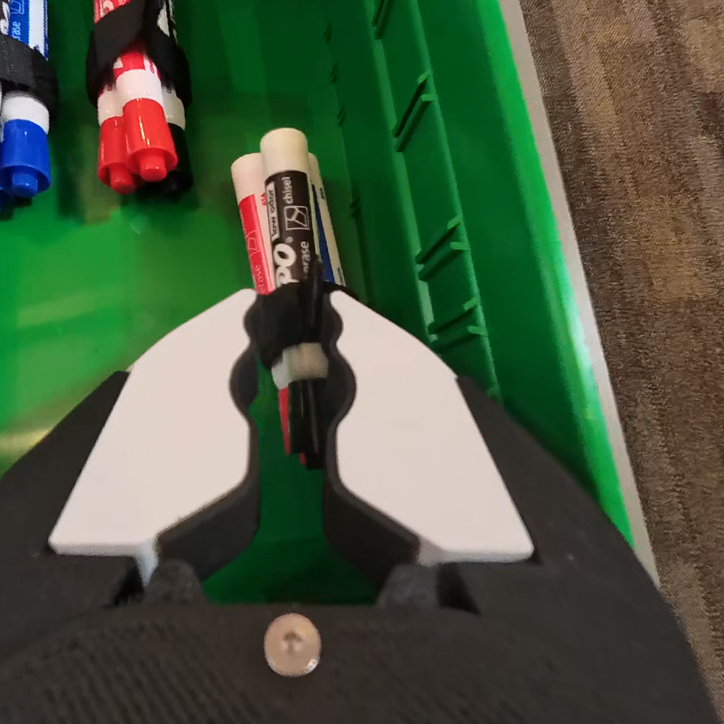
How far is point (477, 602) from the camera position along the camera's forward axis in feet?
0.211

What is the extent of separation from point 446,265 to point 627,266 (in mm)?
1093

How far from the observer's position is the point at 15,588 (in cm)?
5.5

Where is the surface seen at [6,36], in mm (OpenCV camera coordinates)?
(-134, -123, 147)

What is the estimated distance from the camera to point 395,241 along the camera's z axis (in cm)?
16.4

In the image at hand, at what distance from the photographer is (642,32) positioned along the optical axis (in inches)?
47.15

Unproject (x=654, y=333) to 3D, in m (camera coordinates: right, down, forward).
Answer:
(0.586, -0.070, 1.061)

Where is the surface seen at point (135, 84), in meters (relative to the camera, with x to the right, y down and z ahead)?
(-0.084, -0.103, 0.153)

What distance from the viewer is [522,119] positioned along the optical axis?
0.108 m

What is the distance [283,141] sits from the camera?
0.156 meters

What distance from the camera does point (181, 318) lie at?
0.179m

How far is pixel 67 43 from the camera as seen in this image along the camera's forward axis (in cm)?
18.5

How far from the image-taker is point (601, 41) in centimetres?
117.0

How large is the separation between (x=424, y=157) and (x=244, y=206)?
0.217ft
